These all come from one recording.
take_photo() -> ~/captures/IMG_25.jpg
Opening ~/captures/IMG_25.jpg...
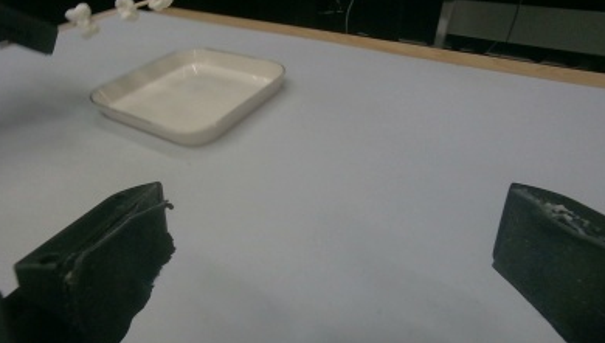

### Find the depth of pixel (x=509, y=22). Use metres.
1.434m from the camera.

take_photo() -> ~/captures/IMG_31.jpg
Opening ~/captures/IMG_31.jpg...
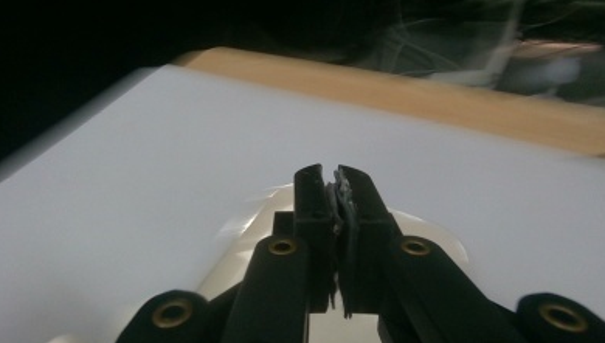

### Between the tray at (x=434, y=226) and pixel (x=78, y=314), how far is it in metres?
Just about 0.269m.

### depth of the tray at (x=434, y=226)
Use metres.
About 0.259m.

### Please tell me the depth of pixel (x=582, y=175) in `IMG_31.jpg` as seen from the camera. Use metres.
That's 0.281m.

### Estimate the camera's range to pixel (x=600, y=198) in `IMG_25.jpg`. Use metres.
I'd say 0.220m.

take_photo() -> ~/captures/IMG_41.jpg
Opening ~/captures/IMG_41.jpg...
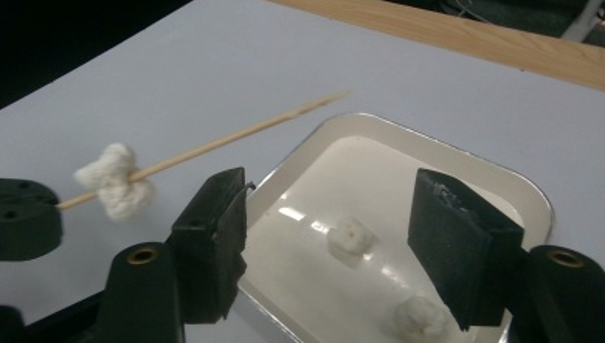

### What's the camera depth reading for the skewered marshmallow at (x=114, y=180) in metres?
0.107m from the camera.

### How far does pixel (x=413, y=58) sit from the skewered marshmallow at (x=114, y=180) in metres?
Best guess: 0.283m.

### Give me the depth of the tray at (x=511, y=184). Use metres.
Roughly 0.200m from the viewpoint.

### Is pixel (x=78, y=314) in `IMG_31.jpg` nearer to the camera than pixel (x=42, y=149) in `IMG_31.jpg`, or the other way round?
I'd say pixel (x=78, y=314) in `IMG_31.jpg`.

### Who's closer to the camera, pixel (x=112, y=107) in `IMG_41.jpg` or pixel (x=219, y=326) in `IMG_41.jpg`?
Pixel (x=219, y=326) in `IMG_41.jpg`, it seems.

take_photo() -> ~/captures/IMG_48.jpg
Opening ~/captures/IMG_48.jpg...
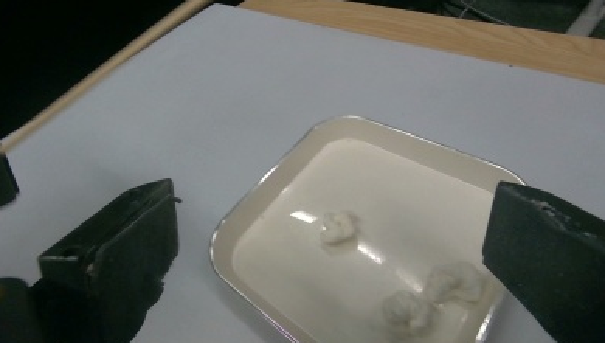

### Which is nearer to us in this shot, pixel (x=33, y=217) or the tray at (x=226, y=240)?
I'd say the tray at (x=226, y=240).

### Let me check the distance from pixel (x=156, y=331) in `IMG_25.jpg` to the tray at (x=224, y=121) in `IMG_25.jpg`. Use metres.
My estimate is 0.167m.

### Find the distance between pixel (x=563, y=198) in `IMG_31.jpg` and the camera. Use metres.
Around 0.266m.

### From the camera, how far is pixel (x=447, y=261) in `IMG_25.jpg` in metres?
The depth is 0.187m.

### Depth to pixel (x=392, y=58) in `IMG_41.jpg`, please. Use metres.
I'd estimate 0.317m.

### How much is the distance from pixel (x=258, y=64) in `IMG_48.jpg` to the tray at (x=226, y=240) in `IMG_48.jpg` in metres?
About 0.219m apart.

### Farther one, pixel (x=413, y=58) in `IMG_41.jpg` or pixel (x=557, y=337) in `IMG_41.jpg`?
It's pixel (x=413, y=58) in `IMG_41.jpg`.

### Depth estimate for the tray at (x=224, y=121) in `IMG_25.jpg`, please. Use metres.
0.277m or so.

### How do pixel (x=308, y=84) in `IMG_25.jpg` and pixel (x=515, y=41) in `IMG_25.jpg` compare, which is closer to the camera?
Pixel (x=308, y=84) in `IMG_25.jpg` sits closer.

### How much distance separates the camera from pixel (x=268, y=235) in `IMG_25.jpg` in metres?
Pixel (x=268, y=235) in `IMG_25.jpg` sits about 0.204m away.

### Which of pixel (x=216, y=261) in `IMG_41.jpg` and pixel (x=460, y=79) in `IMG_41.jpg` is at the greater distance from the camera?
I'd go with pixel (x=460, y=79) in `IMG_41.jpg`.

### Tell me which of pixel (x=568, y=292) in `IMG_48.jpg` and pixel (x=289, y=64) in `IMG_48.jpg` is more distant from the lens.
Pixel (x=289, y=64) in `IMG_48.jpg` sits farther back.

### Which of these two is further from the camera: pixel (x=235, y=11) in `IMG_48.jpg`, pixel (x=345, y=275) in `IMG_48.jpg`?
Pixel (x=235, y=11) in `IMG_48.jpg` is deeper.

